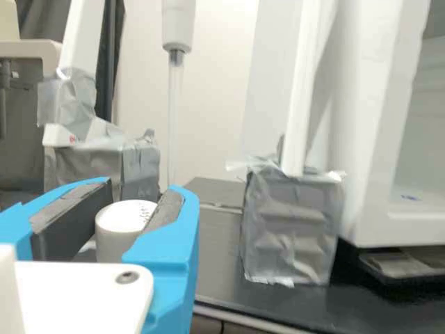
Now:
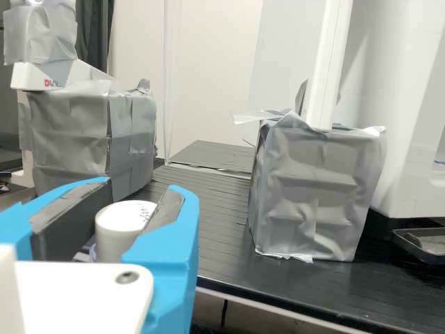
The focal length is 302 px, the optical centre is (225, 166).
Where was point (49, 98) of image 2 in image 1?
[73, 152]
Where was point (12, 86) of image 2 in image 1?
[43, 143]
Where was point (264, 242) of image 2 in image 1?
[252, 269]
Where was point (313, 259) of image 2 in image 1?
[295, 284]
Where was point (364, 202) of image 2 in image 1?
[332, 233]
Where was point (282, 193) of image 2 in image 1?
[265, 226]
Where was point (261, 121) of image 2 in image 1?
[248, 167]
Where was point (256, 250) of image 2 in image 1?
[245, 276]
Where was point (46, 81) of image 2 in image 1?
[71, 138]
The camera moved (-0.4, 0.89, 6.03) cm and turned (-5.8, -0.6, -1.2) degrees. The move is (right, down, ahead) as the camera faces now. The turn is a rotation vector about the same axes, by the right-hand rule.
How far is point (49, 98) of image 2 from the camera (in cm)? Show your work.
In image 1: (73, 152)
Lens distortion: small
With the camera's turn undone = (73, 152) rotated by (5.8, 0.6, 1.2) degrees = (76, 118)
Shift in x = 76 − 49 = 27 px
Pixels from centre = 76 − 225 = -149 px
Depth = (focal length × move right − pixels from centre × move ahead) / shift = (302 × (-0.4) − (-149) × 6.03) / 27 = (-120.8 − (-898.47)) / 27 = 777.67 / 27 = 28.8 cm
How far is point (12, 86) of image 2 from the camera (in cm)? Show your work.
In image 1: (43, 143)
Lens distortion: small
With the camera's turn undone = (43, 143) rotated by (5.8, 0.6, 1.2) degrees = (46, 108)
Shift in x = 46 − 12 = 34 px
Pixels from centre = 46 − 225 = -179 px
Depth = (focal length × move right − pixels from centre × move ahead) / shift = (302 × (-0.4) − (-179) × 6.03) / 34 = (-120.8 − (-1079.37)) / 34 = 958.57 / 34 = 28.2 cm
